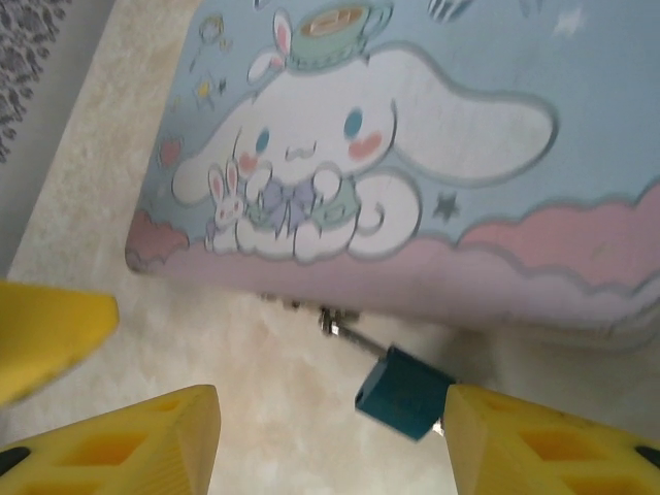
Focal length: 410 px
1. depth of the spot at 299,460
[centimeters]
~17.6 cm.
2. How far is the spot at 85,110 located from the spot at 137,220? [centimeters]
~43.5 cm.
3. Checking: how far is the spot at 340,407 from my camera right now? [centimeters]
~17.1 cm.
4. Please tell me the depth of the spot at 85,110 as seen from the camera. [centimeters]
~49.8 cm.
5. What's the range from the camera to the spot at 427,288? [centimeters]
~8.2 cm.
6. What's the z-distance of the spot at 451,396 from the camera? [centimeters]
~8.9 cm.
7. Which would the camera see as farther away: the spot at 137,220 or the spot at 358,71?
The spot at 137,220.
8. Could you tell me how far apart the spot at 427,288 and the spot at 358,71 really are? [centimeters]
~6.3 cm.
